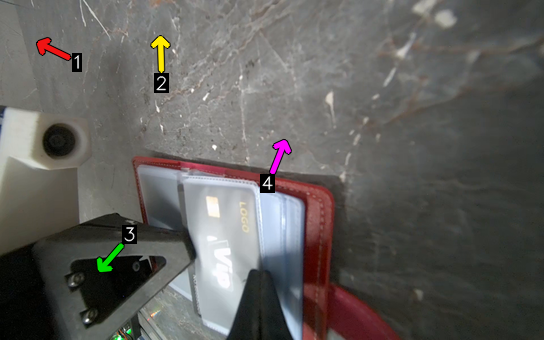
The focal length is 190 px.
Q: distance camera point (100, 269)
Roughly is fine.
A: around 12 centimeters
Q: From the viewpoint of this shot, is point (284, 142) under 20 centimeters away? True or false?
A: true
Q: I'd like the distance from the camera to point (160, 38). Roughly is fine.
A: around 12 centimeters
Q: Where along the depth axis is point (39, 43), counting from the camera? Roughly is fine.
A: around 29 centimeters
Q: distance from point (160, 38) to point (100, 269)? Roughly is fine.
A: around 14 centimeters
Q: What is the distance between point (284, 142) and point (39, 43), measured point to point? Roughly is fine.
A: around 44 centimeters
